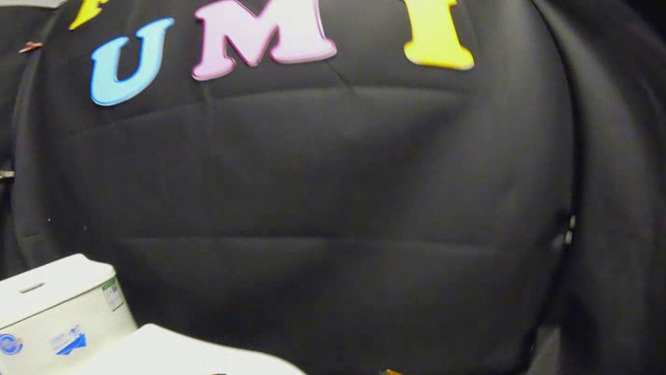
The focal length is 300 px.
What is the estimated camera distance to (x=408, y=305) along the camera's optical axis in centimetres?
63.9

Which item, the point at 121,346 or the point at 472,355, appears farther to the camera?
the point at 472,355

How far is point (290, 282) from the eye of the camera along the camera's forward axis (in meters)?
0.67

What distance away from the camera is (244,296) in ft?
2.24

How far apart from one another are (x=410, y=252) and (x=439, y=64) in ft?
1.62

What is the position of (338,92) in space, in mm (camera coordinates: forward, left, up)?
(649, -16, 242)

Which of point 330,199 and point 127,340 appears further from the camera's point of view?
point 330,199

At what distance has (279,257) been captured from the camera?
671 millimetres

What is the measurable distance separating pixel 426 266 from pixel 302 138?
1.373 ft

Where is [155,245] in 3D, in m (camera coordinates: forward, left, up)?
(0.712, 0.480, -0.161)

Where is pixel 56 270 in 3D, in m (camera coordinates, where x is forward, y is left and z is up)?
(0.444, 0.610, -0.166)

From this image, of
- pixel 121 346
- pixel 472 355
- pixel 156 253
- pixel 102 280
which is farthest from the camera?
pixel 156 253

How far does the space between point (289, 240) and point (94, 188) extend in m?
0.66

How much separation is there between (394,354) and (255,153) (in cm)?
65.5

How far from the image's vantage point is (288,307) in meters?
0.67

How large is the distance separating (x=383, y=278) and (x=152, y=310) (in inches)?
26.83

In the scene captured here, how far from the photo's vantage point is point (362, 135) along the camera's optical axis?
0.65 m

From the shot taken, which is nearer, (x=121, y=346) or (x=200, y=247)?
(x=121, y=346)

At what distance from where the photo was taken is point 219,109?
681 mm

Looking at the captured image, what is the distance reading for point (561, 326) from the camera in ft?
1.84

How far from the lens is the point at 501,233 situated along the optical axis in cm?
61.2

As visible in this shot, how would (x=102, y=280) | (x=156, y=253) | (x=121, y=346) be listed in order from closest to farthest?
(x=121, y=346)
(x=102, y=280)
(x=156, y=253)

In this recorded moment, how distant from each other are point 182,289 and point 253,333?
0.24 metres
